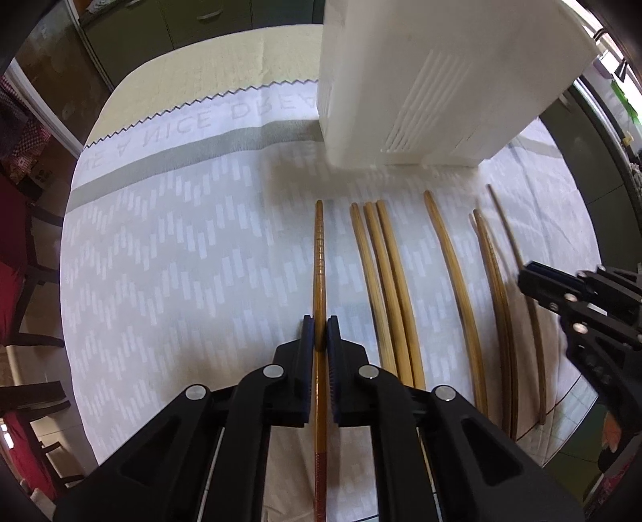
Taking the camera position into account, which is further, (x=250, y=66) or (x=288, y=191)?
(x=250, y=66)

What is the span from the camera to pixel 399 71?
7.3 cm

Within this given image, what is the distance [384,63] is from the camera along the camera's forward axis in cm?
6.9

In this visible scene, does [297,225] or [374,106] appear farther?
[297,225]

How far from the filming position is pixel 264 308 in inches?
5.07

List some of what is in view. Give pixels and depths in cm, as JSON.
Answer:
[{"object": "white slotted utensil holder", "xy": [433, 80], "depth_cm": 7.7}, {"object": "white patterned tablecloth", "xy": [181, 249], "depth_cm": 13.1}]

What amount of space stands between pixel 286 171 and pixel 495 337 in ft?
0.60

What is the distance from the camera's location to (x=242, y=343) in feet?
0.41

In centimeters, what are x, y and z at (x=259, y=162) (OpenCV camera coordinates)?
(-3.9, -6.5, 14.7)

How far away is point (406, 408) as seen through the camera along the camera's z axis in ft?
0.20

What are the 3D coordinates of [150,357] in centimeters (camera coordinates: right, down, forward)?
(-10.2, 5.7, 11.6)

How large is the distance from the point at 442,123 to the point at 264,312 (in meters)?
0.14

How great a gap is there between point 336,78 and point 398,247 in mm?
100

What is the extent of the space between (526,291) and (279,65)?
0.28 meters

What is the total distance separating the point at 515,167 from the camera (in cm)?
17.2

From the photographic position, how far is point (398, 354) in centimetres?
12.8

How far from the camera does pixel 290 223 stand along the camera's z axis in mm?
140
